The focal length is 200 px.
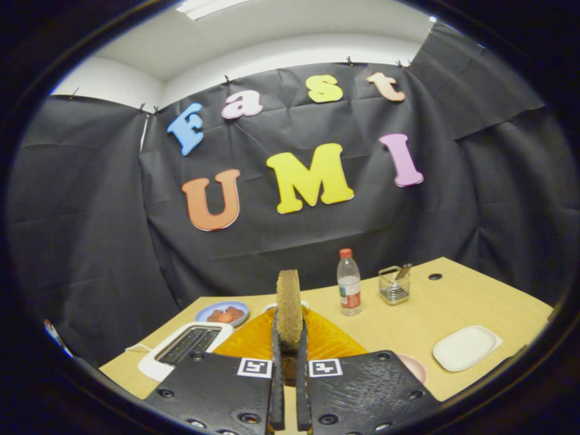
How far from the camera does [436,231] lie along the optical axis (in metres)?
0.796

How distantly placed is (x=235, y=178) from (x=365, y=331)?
2.876ft

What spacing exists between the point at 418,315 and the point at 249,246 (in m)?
0.752

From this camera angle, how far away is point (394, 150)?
813mm

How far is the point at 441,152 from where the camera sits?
0.746 meters

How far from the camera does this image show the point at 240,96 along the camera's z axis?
86.9cm

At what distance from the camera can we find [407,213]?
82.4 cm

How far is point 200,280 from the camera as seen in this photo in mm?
896

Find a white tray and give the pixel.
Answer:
(465, 347)

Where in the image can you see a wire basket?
(394, 285)

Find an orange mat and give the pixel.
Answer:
(330,342)

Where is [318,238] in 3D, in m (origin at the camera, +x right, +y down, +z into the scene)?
(0.129, 0.110, 0.866)

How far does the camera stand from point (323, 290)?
0.744 metres

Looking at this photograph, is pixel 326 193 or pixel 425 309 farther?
pixel 326 193

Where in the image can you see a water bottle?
(349,292)

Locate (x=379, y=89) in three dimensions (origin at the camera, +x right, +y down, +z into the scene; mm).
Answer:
(509, -857, 790)

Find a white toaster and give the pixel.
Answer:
[185, 347]

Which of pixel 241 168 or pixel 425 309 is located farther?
pixel 241 168

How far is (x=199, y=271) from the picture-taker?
871mm

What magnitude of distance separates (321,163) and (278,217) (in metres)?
0.351

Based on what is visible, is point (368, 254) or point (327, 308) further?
point (368, 254)

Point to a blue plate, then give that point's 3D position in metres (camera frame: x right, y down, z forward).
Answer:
(223,313), at (-0.239, 0.390, 0.582)

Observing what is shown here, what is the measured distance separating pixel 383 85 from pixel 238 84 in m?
0.861
